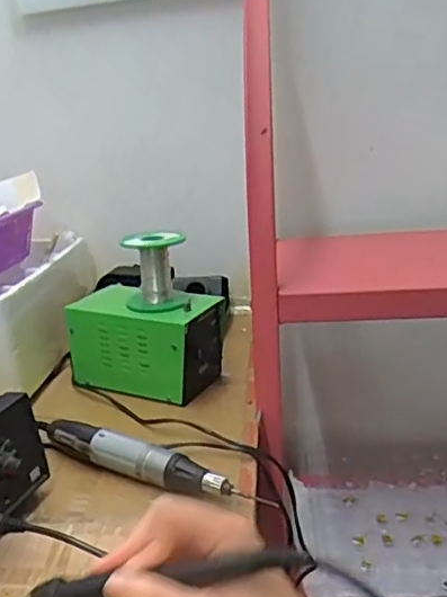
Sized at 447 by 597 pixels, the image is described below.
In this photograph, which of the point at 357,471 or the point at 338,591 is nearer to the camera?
the point at 338,591

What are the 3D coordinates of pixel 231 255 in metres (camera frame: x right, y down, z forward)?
(0.010, -0.059, 0.918)

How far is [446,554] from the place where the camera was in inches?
29.11

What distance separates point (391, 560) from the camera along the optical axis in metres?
0.736

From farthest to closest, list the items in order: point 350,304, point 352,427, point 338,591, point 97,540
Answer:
1. point 352,427
2. point 338,591
3. point 350,304
4. point 97,540

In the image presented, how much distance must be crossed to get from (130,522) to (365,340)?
526mm

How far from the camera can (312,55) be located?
2.673 ft

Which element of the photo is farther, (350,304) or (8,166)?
(8,166)

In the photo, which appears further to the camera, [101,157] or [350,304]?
[101,157]

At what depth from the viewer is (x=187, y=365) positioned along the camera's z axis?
0.689 meters

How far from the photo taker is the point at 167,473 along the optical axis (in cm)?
53.1

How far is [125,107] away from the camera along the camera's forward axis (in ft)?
2.727

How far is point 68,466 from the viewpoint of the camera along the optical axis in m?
0.580

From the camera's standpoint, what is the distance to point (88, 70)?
829mm

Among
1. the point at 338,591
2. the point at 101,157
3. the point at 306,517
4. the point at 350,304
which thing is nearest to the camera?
the point at 350,304

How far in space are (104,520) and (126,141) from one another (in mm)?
534

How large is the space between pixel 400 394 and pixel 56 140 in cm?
62.3

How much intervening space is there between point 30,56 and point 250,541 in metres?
0.744

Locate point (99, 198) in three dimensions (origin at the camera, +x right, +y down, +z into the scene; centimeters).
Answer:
(-18.1, -14.5, 95.8)

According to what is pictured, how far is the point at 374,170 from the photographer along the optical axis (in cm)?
99.5

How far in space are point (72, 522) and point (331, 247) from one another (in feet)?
1.583

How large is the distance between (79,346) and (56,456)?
16.4 cm

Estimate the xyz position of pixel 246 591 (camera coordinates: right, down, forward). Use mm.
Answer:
(11, 139, 303)
